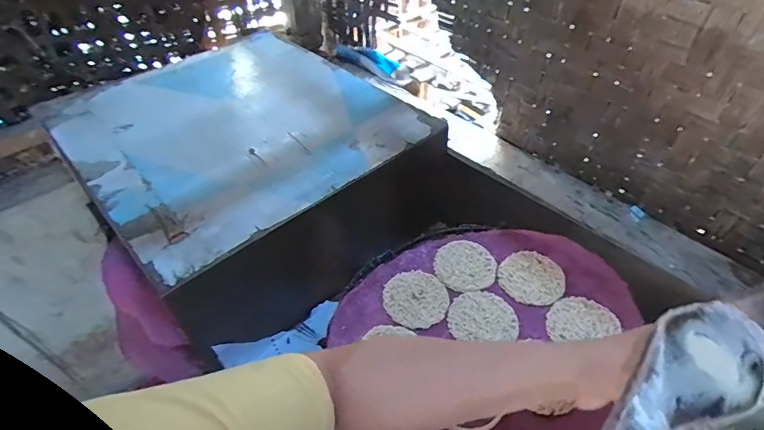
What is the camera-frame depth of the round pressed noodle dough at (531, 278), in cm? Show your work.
Edges: (497, 278), (565, 278)
Actual span across the line of sight ≈ 8.7 cm
Apparent span = 565 - 497 = 68 px
Focal length ≈ 440 px
Distance from the camera = focal length × actual span / apparent span = 440 × 8.7 / 68 = 56.3 cm
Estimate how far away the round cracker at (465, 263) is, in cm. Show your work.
Edges: (433, 266), (497, 266)
Actual span across the line of sight ≈ 8.5 cm
Apparent span = 497 - 433 = 64 px
Distance from the camera = focal length × actual span / apparent span = 440 × 8.5 / 64 = 58.4 cm
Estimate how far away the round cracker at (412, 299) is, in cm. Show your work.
Edges: (382, 299), (450, 300)
Actual span across the line of sight ≈ 8.4 cm
Apparent span = √((450 - 382)² + (300 - 299)²) = 68 px
Distance from the camera = focal length × actual span / apparent span = 440 × 8.4 / 68 = 54.4 cm
